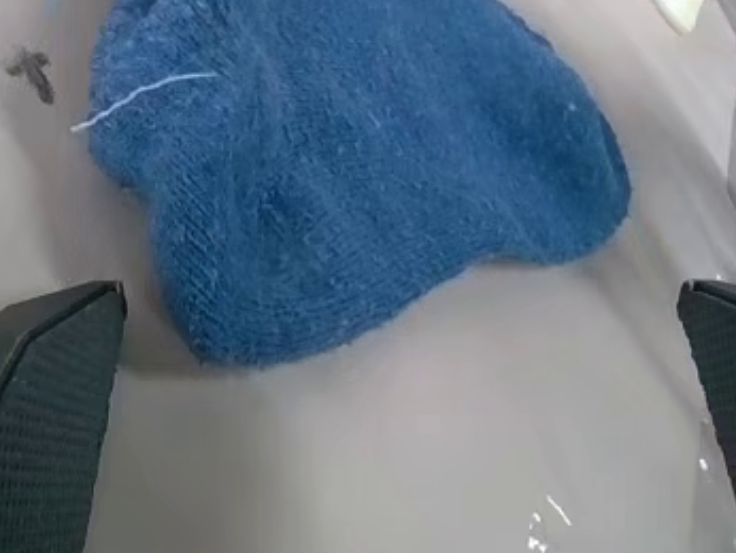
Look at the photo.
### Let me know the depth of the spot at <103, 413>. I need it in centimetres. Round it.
About 9 cm from the camera.

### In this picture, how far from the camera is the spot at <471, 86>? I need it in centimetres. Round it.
20 cm, roughly.

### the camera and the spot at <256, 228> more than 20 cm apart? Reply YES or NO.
NO.

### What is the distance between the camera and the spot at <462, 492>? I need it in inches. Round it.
The spot at <462, 492> sits about 6 in away.

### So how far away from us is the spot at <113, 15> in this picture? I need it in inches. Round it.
Roughly 5 in from the viewpoint.

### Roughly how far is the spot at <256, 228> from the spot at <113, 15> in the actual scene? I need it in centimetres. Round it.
Estimated: 4 cm.

